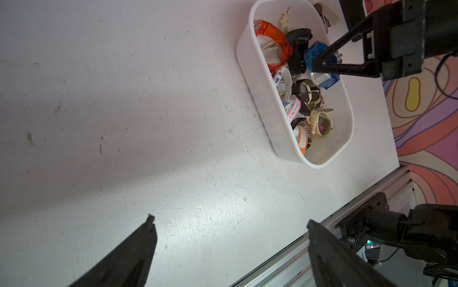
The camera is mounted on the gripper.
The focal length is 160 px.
The axial distance from the jaws to the white storage box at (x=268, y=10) is 25 centimetres.
Pointing the fingers straight at the white storage box calls for a shift of 6 centimetres right and 15 centimetres up.
